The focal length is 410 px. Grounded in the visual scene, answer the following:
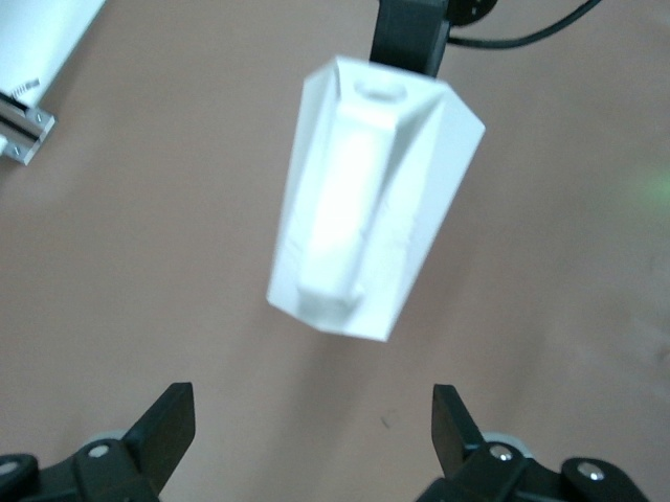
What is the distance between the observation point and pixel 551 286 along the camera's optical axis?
2.082 ft

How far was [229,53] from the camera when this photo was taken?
24.87 inches

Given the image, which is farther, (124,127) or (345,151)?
(124,127)

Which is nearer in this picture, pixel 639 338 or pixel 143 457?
pixel 143 457

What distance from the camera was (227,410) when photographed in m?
0.58

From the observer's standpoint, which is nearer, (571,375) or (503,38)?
(571,375)

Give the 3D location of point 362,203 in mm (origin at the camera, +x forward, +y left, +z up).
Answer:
(199, -12, 25)

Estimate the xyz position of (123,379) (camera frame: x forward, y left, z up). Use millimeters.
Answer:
(577, 308, -177)

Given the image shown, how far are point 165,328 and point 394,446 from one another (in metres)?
0.38

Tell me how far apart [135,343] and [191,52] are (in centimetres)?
45.0

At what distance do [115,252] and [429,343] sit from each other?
0.48 meters

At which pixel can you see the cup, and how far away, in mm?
(366, 199), 199 mm

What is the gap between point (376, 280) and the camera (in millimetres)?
211

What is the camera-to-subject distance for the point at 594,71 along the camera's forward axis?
67.5 centimetres

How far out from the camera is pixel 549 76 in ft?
2.19

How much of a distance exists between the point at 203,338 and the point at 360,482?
0.31 meters

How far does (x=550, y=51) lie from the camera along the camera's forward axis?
67.3 centimetres

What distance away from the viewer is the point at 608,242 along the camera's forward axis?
649 millimetres
